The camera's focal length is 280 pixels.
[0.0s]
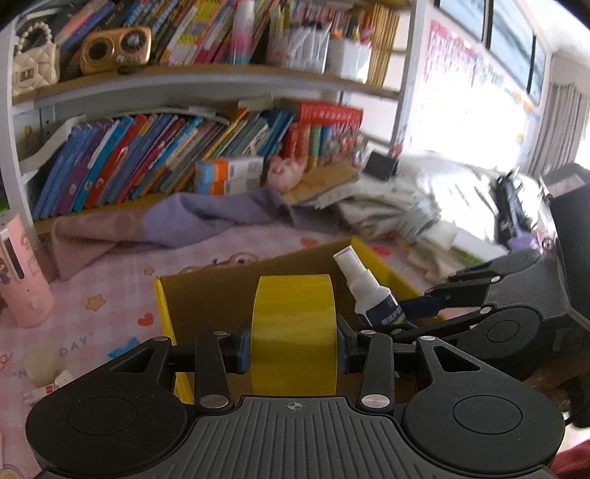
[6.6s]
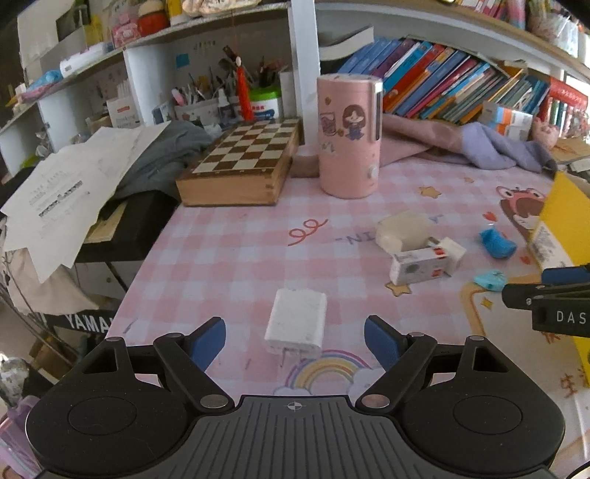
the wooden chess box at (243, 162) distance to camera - 372 millimetres
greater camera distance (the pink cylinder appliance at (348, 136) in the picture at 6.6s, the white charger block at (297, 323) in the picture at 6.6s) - The pink cylinder appliance
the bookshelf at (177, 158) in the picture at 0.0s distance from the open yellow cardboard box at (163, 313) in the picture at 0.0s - 457 millimetres
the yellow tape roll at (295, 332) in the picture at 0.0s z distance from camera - 114 millimetres
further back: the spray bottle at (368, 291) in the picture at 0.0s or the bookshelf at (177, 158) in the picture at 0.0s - The bookshelf
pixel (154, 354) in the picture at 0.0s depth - 78 millimetres
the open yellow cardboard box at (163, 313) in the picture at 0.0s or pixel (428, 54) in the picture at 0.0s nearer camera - The open yellow cardboard box at (163, 313) in the picture at 0.0s
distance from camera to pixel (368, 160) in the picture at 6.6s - 332 millimetres
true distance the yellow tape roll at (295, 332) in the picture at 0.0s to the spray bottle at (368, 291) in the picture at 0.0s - 103 millimetres
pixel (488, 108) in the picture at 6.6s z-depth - 447 millimetres
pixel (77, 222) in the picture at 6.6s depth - 346 millimetres
